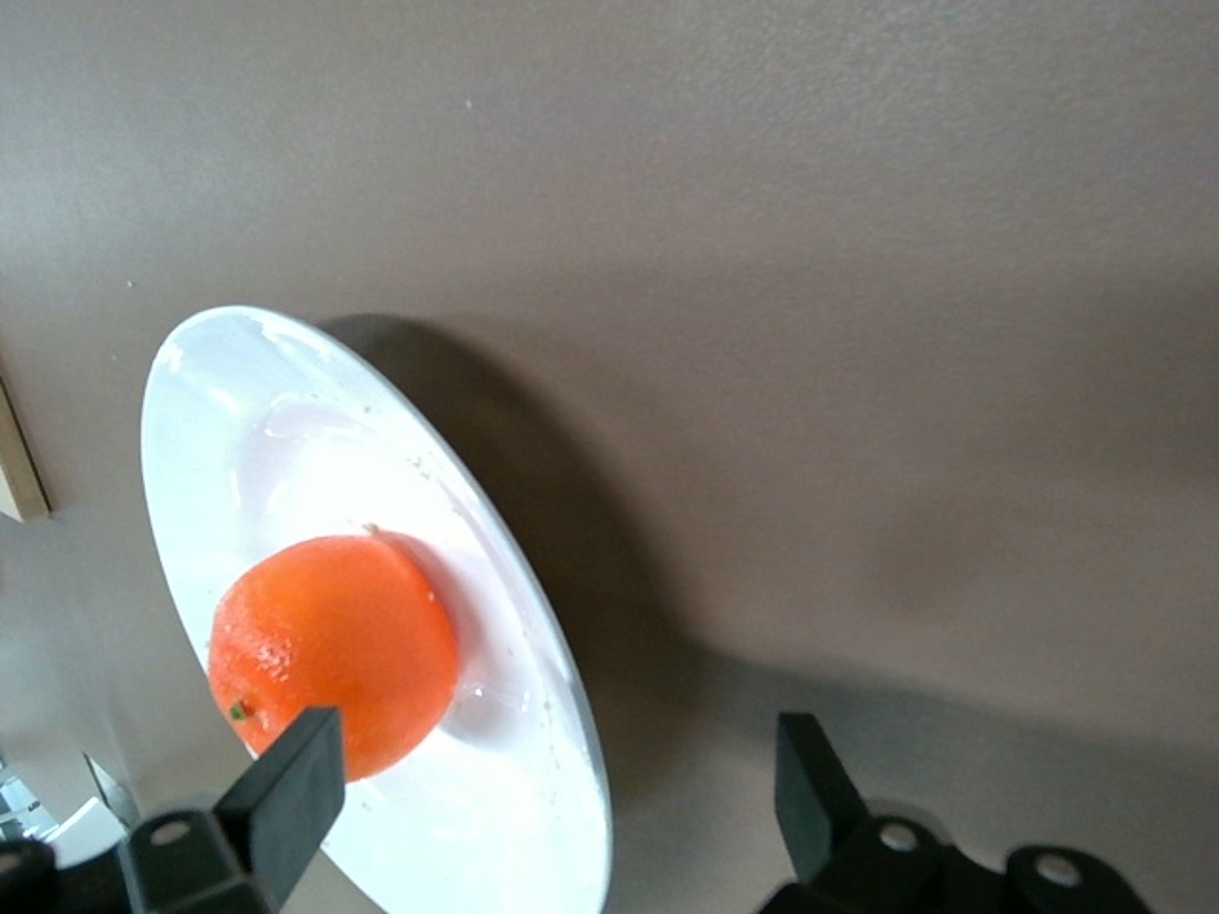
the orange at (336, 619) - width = 0.067 m
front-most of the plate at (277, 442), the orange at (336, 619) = the orange
